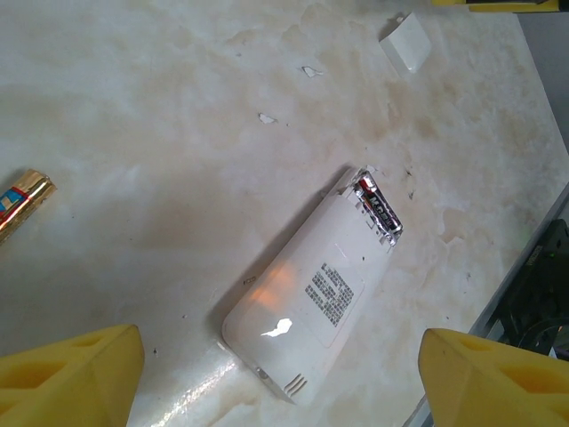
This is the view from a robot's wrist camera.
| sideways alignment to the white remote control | right 1.3cm |
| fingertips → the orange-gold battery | 9.5cm |
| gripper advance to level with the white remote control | 5.5cm |
